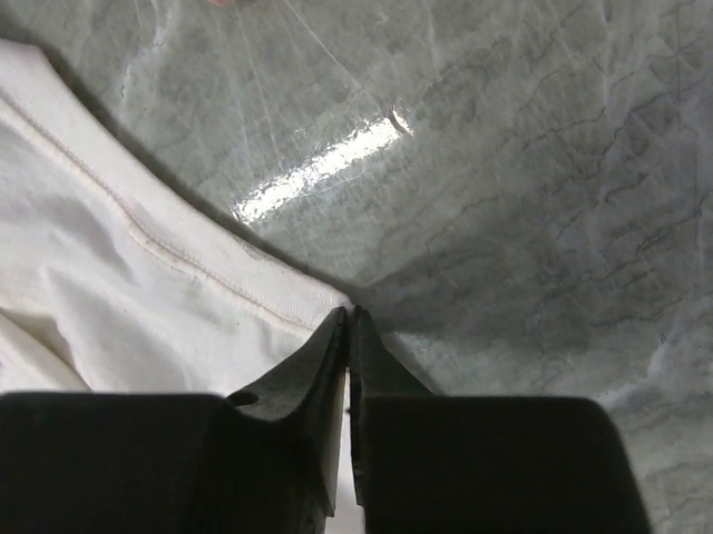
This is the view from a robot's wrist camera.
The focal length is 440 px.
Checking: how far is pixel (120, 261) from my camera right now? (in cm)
17.1 cm
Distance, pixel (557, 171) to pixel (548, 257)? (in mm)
24 mm
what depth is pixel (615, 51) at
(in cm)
10.0 cm
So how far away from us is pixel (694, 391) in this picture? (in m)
0.124 m
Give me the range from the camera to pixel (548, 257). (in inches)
4.9 in
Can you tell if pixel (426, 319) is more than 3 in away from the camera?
yes
